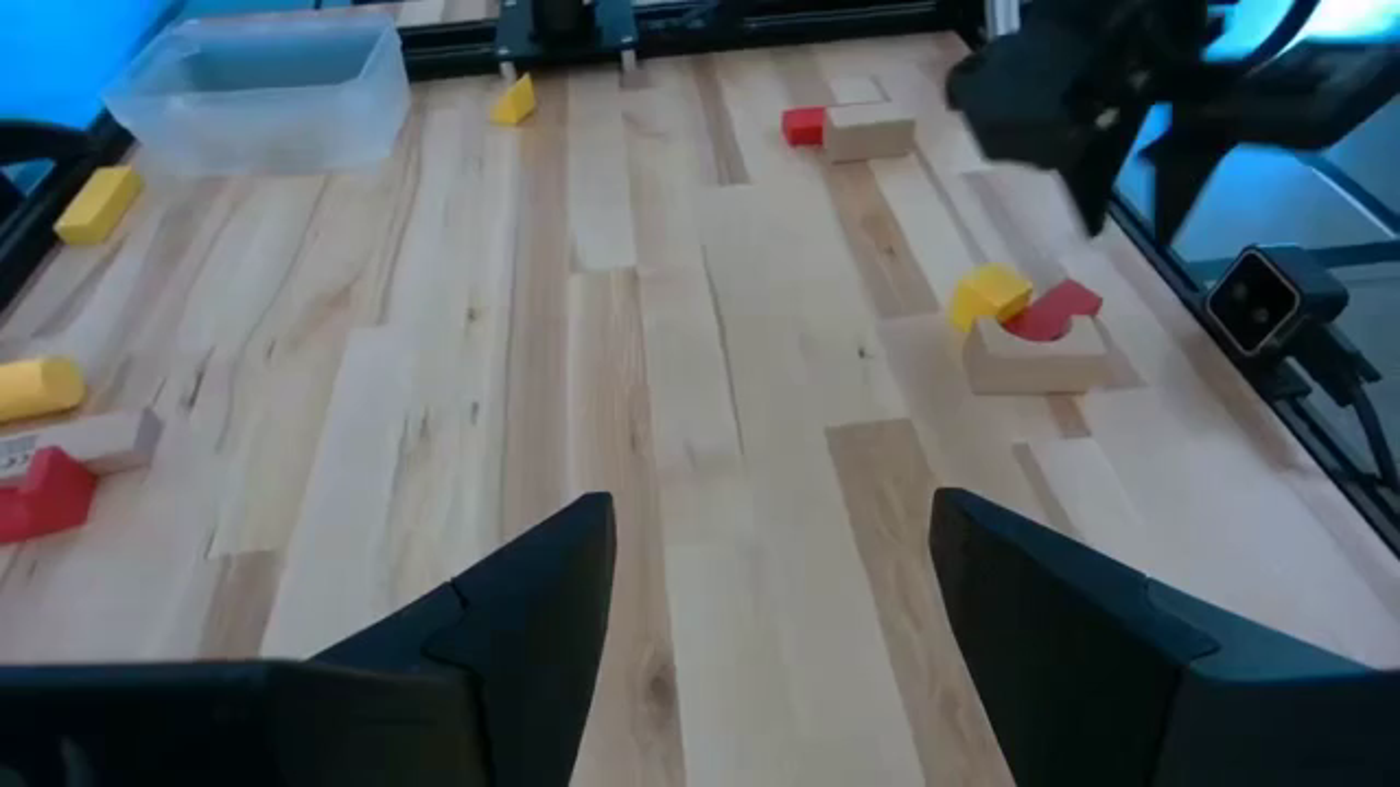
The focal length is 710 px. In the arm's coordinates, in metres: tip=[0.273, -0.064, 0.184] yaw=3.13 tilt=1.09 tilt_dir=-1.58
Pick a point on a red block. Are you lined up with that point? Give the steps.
Red block: pixel (40, 506)
Where the gripper would land if lowered vertically: below the picture
Gap right in the picture: about -0.326 m
Gap up in the picture: about 0.127 m
Picture right, in the arm's axes = (cos(yaw), sin(yaw)) = (cos(3.13), sin(3.13)) = (-1.000, 0.012)
Picture up, in the arm's axes = (-sin(yaw), cos(yaw)) = (-0.012, -1.000)
Move = gap right * picture right + gap up * picture up = -0.326 * (-1.000, 0.012) + 0.127 * (-0.012, -1.000) = (0.324, -0.131) m
Goal = tip + move = (0.273, -0.064) + (0.324, -0.131) = (0.597, -0.195) m
Length of the move = sqrt(0.324^2 + (-0.131)^2) = 0.349 m
Lined up (within 0.02 m)? 0.349 >= 0.02, so no
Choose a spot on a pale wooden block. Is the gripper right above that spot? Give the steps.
Pale wooden block: pixel (1013, 363)
Where the gripper would land if lowered vertically: below the picture
Gap right in the picture: about 0.145 m
Gap up in the picture: about 0.199 m
Picture right, in the arm's axes = (cos(yaw), sin(yaw)) = (cos(3.13), sin(3.13)) = (-1.000, 0.012)
Picture up, in the arm's axes = (-sin(yaw), cos(yaw)) = (-0.012, -1.000)
Move = gap right * picture right + gap up * picture up = 0.145 * (-1.000, 0.012) + 0.199 * (-0.012, -1.000) = (-0.147, -0.197) m
Goal = tip + move = (0.273, -0.064) + (-0.147, -0.197) = (0.126, -0.261) m
Length of the move = sqrt((-0.147)^2 + (-0.197)^2) = 0.246 m
Lined up (within 0.02 m)? 0.246 >= 0.02, so no
